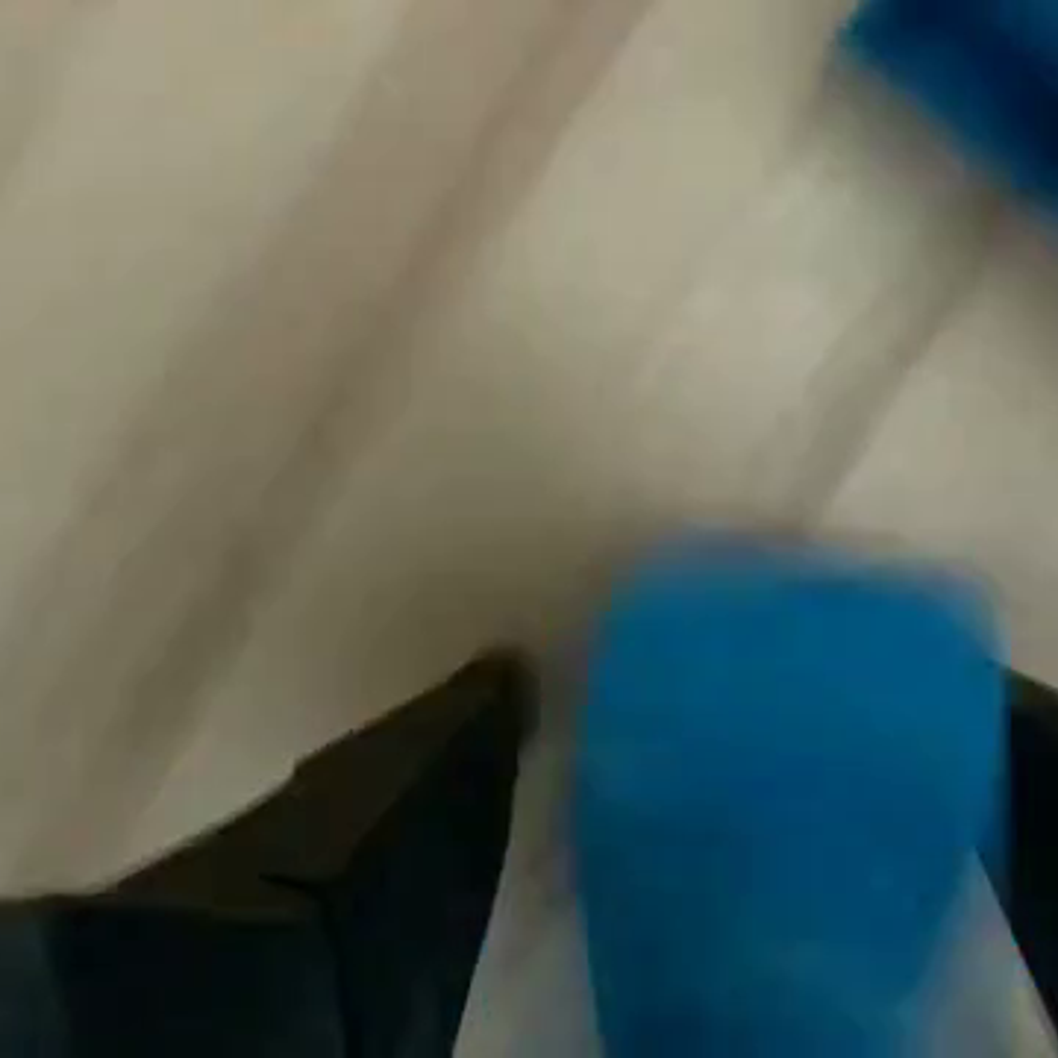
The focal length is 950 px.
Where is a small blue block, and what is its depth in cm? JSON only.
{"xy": [783, 771], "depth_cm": 8.9}
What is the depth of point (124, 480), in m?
0.104
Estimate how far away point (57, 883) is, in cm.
10.8
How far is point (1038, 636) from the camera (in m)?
0.115
